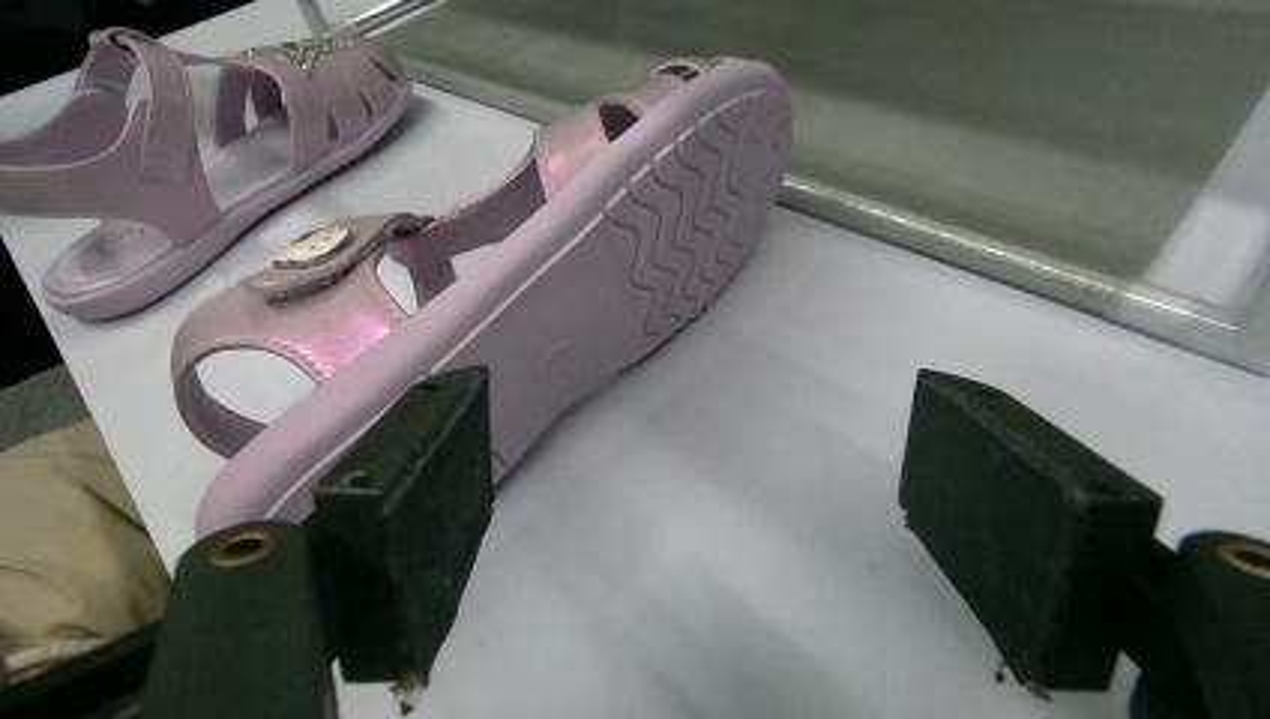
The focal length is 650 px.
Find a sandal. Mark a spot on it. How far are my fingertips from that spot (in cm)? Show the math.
Where the fingertips would meet: pixel (685, 410), depth ≈ 11.2 cm
Sandal: pixel (624, 217), depth ≈ 14.3 cm
Ahead = object depth − fingertip depth = 14.3 − 11.2 = 3.1 cm
Right of the fingertips ≈ -1.1 cm
Down from the fingertips ≈ -4.0 cm
Distance = √(ahead² + right² + down²) = √(3.1² + (-1.1)² + (-4.0)²) = 5.2 cm
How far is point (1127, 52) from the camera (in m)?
0.25
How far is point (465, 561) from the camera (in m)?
0.09
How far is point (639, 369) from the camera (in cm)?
18.8
